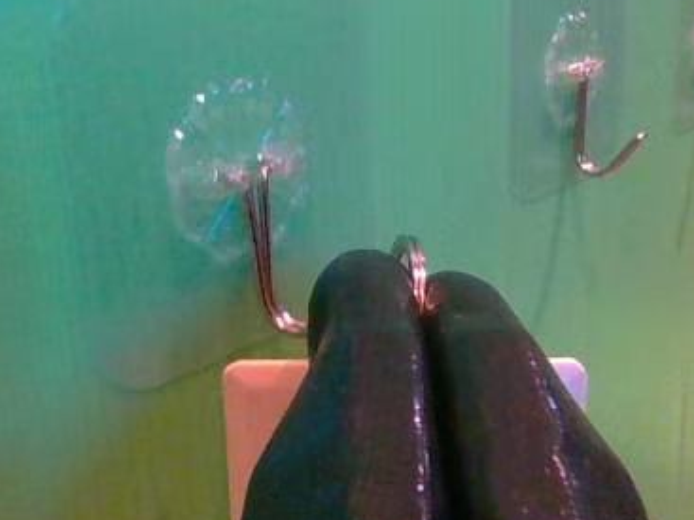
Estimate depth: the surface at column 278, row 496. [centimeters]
6.4cm.

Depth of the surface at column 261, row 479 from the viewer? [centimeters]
6.7cm.

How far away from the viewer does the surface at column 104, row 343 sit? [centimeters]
11.0cm.

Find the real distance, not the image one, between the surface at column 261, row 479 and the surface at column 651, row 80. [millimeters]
189mm.

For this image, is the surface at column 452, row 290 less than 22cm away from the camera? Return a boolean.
True

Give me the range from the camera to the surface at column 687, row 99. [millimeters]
236mm.

